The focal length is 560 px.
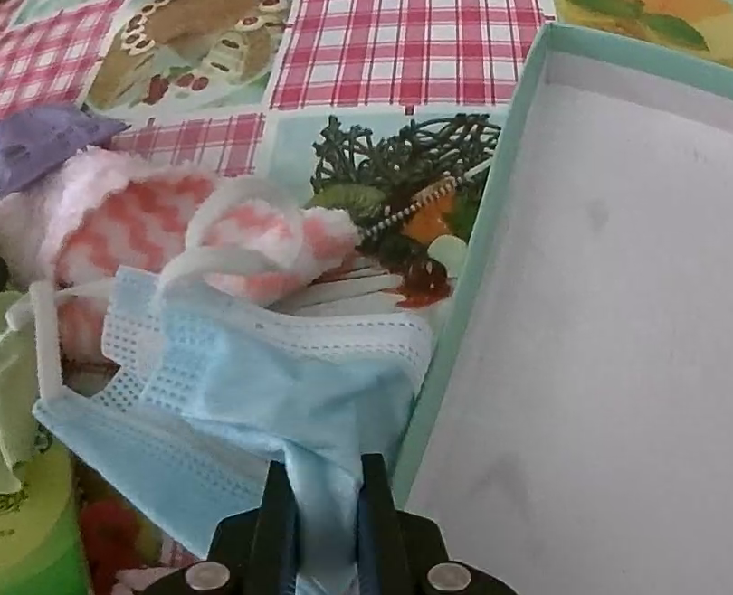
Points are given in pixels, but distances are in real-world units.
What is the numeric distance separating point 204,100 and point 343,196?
0.305 feet

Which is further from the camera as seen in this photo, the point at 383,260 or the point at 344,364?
the point at 383,260

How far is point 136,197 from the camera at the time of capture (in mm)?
188

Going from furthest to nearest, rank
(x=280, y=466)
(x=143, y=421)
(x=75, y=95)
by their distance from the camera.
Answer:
(x=75, y=95) → (x=143, y=421) → (x=280, y=466)

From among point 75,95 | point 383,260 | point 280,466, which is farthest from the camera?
point 75,95

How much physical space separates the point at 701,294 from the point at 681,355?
0.02 meters

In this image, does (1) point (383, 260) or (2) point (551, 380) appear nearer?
(2) point (551, 380)

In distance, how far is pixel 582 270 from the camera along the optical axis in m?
0.17

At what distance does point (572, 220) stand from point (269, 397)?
12.4cm

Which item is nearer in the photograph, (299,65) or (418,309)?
(418,309)

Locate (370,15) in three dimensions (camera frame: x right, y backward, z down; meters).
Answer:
(0.004, -0.247, -0.137)

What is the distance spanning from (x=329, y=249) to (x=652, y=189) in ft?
0.39

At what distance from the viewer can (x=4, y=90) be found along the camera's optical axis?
0.29 meters

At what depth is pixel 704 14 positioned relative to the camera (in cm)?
22.0

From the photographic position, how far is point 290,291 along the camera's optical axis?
18.1 centimetres

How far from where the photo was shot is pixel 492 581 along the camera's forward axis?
2.96 inches

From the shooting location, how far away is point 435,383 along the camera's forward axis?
0.14 meters

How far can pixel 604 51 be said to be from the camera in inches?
7.33

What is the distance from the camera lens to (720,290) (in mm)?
162

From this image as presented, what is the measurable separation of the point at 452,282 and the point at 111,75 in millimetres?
222

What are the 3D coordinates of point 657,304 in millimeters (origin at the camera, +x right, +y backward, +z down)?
(95, -164, 1)

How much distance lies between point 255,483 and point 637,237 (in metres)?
0.14

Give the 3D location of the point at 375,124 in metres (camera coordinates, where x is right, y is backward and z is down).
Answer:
(0.004, -0.217, -0.070)
